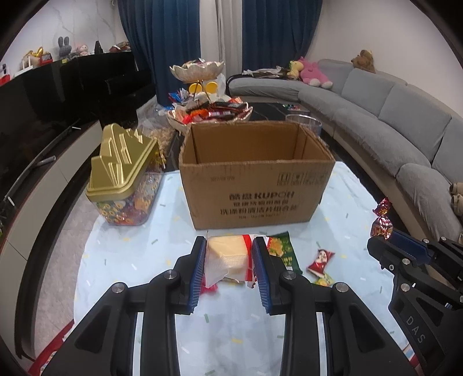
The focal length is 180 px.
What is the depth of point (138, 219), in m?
0.331
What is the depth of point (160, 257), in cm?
28.6
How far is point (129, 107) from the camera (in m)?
1.543
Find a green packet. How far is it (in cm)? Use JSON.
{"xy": [282, 250], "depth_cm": 28.2}
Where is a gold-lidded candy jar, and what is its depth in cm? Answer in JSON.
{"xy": [125, 179], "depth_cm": 28.2}
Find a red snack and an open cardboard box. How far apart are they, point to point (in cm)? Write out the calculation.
Red snack: at (319, 257), depth: about 25.8 cm
Open cardboard box: at (254, 200), depth: about 27.4 cm
Offset across the image: about 14.8 cm
Depth offset = 27.4 - 25.8 = 1.6 cm
Distance = sqrt(offset across the image^2 + depth offset^2) = sqrt(14.8^2 + 1.6^2) = 14.9 cm
